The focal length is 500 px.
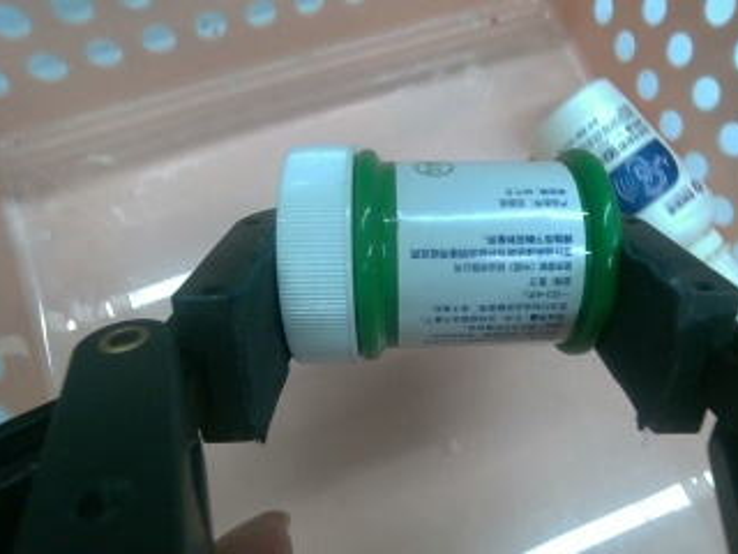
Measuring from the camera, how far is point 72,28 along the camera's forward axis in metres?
0.131

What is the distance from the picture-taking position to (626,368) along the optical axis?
0.282ft

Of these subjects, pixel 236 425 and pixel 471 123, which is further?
pixel 471 123

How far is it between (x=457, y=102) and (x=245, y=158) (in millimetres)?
73

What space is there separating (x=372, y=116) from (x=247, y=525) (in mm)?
127

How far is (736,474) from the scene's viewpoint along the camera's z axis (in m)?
0.064

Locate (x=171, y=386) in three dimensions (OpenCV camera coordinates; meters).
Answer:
(-0.025, 0.014, 0.065)

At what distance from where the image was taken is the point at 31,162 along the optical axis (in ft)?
0.503

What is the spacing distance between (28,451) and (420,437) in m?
0.096

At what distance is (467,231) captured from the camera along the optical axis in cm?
8.2

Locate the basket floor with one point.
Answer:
(430, 460)

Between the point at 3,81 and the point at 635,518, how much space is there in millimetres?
208

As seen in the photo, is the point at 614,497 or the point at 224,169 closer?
the point at 614,497

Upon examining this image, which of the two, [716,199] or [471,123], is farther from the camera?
[471,123]

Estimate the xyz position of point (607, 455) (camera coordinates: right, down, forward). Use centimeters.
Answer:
(7.0, 5.2, 14.0)

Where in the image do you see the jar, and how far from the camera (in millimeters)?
[446, 252], 82 millimeters

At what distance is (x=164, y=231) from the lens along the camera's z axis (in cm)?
15.3

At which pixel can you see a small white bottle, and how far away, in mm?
(644, 174), 130 mm

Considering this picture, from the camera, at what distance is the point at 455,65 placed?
0.563 ft

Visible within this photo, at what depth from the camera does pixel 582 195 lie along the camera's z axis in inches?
3.39
